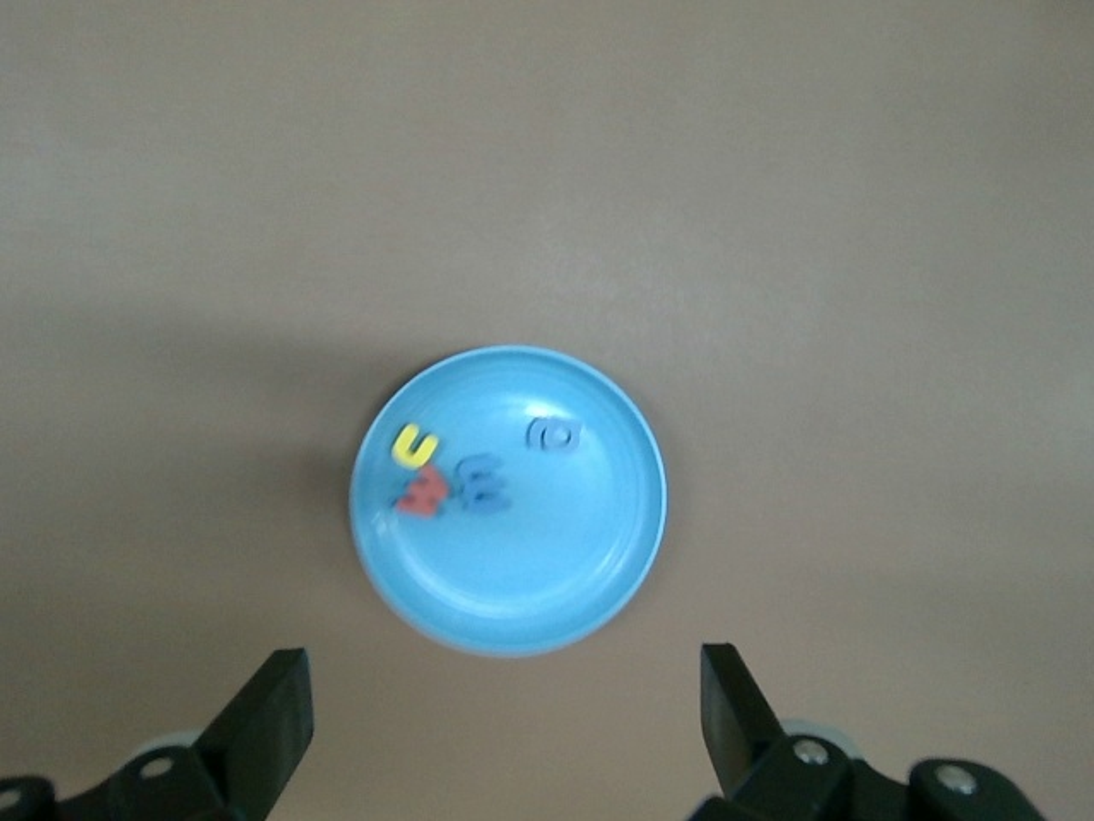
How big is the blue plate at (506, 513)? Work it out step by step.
Physical size: about 19.7 cm
Edge pixels: (351, 500), (665, 500)
Size in the image = 665 - 351 = 314 px
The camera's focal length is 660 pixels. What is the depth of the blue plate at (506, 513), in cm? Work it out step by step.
Distance from the camera = focal length * physical size / size in the image = 660 * 19.7 / 314 = 41.4 cm
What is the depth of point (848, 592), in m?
0.463
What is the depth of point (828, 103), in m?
0.422
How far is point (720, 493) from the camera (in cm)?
44.8
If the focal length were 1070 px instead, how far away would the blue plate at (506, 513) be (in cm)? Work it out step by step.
Distance from the camera = focal length * physical size / size in the image = 1070 * 19.7 / 314 = 67.1 cm
